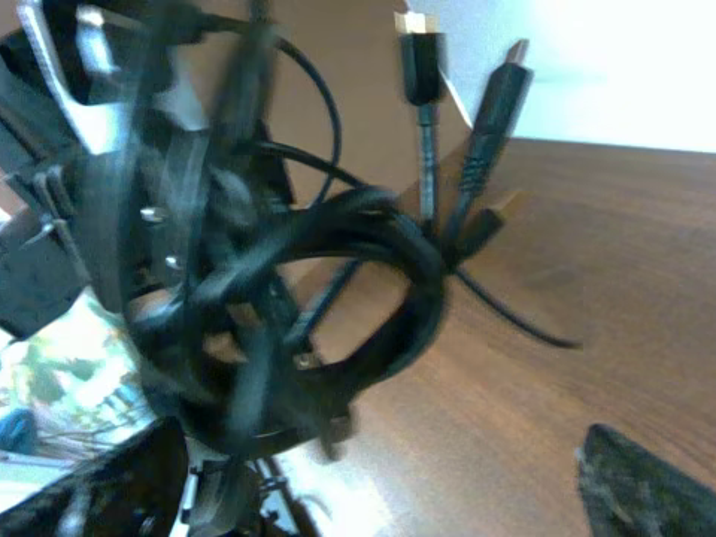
As for pixel 64,404 and pixel 509,158, the farther away is pixel 64,404.
From where the picture was taken, pixel 707,427 is about 40.7 centimeters away.
Between pixel 381,396 and pixel 373,503, the greater distance from the camera belongs to pixel 381,396.
Pixel 625,108 lies at roughly 73.2 centimeters from the camera.
Looking through the camera, pixel 706,279 is about 51.5 centimeters away.
A straight line from pixel 706,279 to pixel 625,108 would be 34.4 centimeters long.
